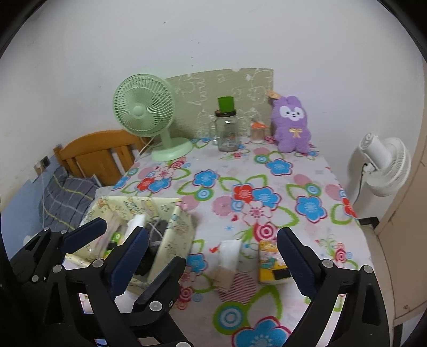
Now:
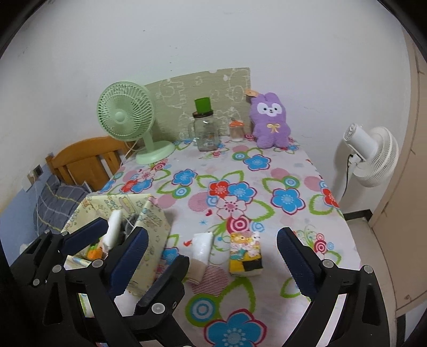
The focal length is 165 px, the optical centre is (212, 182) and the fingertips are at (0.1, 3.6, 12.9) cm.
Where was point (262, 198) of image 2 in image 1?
[286, 205]
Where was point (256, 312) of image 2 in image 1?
[282, 318]
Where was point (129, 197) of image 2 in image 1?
[154, 200]
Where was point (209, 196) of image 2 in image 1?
[233, 200]
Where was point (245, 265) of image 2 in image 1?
[275, 274]
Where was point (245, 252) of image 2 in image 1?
[274, 260]
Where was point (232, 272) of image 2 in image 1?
[261, 280]
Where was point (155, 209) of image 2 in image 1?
[184, 215]
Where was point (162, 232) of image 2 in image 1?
[188, 238]
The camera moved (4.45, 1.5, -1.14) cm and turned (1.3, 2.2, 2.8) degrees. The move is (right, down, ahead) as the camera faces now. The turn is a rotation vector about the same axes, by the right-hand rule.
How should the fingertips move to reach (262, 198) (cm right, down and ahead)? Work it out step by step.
Same point in image 1: (286, 205)
Lens distortion: too large to triangulate
Estimated depth ≈ 35.7 cm
Right of the camera ≈ 11.2 cm
Down from the camera ≈ 3.5 cm
From the fingertips = (right, down, depth) - fingertips = (11.2, 3.5, 35.7) - (0.1, 3.6, 12.9) = (11.1, -0.1, 22.8) cm
Would the fingertips close on that exact spot? no
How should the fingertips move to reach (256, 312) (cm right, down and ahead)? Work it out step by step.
Same point in image 1: (282, 318)
Lens distortion: too large to triangulate
Estimated depth ≈ 17.5 cm
Right of the camera ≈ 6.3 cm
Down from the camera ≈ 18.4 cm
From the fingertips = (right, down, depth) - fingertips = (6.3, 18.4, 17.5) - (0.1, 3.6, 12.9) = (6.2, 14.8, 4.6) cm
Would the fingertips close on that exact spot? no
